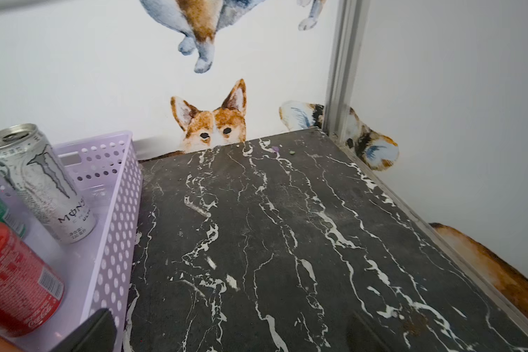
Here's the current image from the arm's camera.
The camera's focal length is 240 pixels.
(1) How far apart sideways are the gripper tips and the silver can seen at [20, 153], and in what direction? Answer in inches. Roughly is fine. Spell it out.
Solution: Nine inches to the left
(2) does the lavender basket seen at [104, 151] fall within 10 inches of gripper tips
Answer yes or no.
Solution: No
